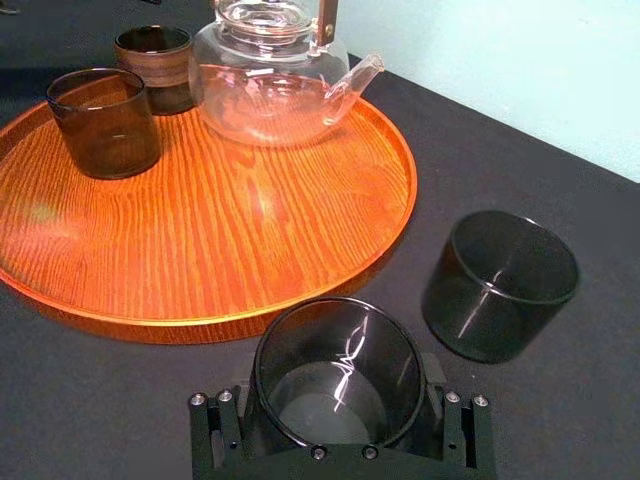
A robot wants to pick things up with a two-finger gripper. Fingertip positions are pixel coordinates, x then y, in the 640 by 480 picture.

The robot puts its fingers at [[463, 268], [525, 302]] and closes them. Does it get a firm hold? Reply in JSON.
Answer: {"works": false, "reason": "too_narrow"}

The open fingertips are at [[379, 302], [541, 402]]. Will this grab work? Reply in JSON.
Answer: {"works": false, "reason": "misses"}

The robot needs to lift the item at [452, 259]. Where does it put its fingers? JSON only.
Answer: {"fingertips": [[425, 246], [572, 329]]}

